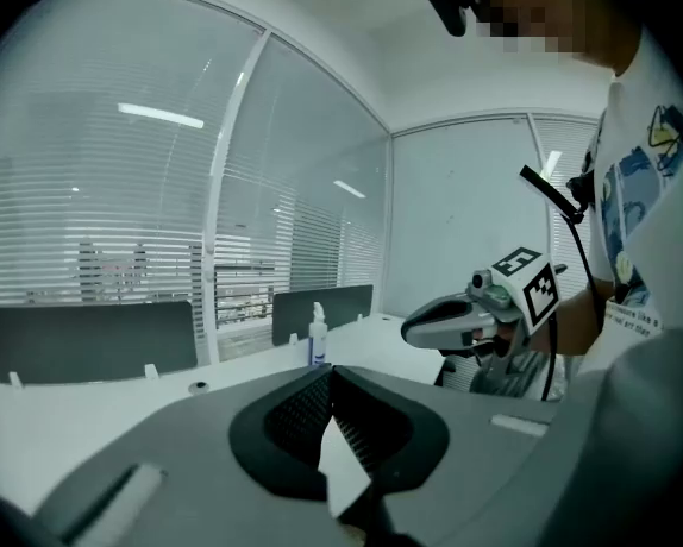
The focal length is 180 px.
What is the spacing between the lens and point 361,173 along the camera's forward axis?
1143 mm

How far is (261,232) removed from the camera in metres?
0.697

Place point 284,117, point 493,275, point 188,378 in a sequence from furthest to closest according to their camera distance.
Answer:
1. point 284,117
2. point 188,378
3. point 493,275

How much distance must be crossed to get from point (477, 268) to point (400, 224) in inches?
26.01

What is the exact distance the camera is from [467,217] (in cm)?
108.7

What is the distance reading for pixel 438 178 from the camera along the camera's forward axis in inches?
46.83

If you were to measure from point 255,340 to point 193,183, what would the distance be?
0.664 meters

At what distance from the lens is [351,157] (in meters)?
1.061

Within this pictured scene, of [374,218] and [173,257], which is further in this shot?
[374,218]

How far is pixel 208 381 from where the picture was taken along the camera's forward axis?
461mm

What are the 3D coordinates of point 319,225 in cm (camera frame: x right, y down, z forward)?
(-11.4, -25.3, 92.2)

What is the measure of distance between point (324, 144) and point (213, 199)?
2.219 feet

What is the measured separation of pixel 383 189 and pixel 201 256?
1.341m

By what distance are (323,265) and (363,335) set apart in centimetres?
46.2

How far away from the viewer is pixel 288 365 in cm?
63.9

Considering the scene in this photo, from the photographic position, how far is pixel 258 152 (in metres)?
0.635

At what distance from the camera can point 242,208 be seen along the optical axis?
2.053 feet

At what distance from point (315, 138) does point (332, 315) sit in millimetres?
985

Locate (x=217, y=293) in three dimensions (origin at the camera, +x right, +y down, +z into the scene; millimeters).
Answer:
(-460, 71, 580)

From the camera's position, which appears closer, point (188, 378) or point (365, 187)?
point (188, 378)

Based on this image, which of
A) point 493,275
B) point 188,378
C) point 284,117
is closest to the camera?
point 493,275

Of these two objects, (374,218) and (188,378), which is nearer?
(188,378)

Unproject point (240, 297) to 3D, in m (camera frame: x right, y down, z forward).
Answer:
(-0.400, 0.096, 0.653)
